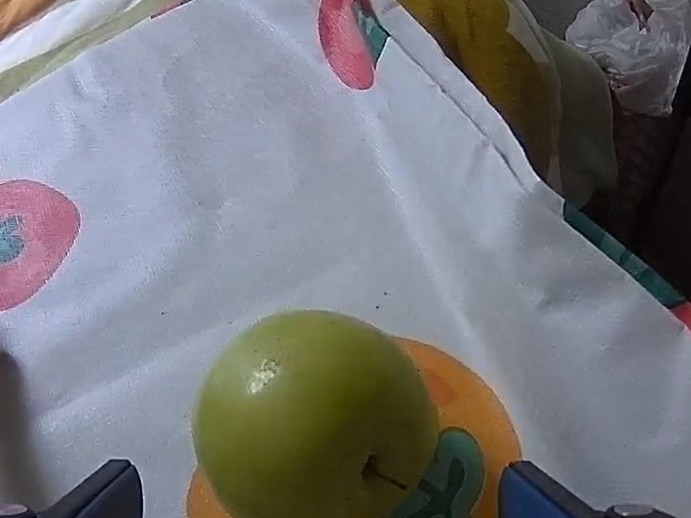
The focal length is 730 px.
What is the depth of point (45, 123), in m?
0.285
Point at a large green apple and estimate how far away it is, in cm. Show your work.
Location: (314, 421)
Endpoints: (229, 513), (392, 340)
Span in pixels = √((392 - 229)² + (513 - 340)²) = 238 px
Real span ≈ 4.6 cm
Depth = focal length × real span / span in pixels = 730 × 4.6 / 238 = 14.1 cm
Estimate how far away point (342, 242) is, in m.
0.226
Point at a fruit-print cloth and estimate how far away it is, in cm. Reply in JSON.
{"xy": [276, 143], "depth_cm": 25.4}
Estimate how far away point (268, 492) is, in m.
0.130
